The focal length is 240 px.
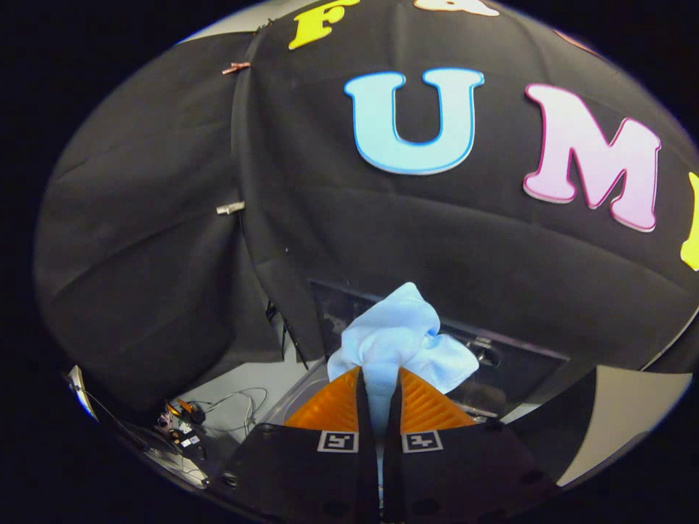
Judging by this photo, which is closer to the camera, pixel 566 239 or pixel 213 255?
pixel 566 239

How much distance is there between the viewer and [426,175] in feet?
1.555

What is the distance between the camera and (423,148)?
1.458 feet

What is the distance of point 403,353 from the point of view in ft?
0.450

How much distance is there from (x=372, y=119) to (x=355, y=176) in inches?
6.92

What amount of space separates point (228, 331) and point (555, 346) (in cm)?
137.1

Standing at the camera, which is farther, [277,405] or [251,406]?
[251,406]

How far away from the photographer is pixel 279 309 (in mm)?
1066

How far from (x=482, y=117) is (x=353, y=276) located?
0.621m

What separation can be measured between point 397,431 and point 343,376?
57 millimetres

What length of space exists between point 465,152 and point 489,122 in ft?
0.318

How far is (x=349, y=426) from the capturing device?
74 millimetres

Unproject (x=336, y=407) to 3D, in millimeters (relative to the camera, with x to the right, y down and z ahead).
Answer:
(-9, 75, 89)

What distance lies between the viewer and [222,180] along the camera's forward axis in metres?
0.730

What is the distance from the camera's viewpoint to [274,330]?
1217mm

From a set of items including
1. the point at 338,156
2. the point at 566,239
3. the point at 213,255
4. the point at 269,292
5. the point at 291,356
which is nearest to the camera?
the point at 566,239

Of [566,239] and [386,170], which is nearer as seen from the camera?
[566,239]

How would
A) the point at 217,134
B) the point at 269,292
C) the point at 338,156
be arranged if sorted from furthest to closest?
the point at 269,292 > the point at 217,134 > the point at 338,156

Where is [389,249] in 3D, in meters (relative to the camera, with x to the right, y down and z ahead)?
(0.105, -0.039, 0.628)

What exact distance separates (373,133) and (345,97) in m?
0.153

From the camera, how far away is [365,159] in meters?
0.536

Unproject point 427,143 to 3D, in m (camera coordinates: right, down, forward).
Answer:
(0.155, -0.296, 0.433)

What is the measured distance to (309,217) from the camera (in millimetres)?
737
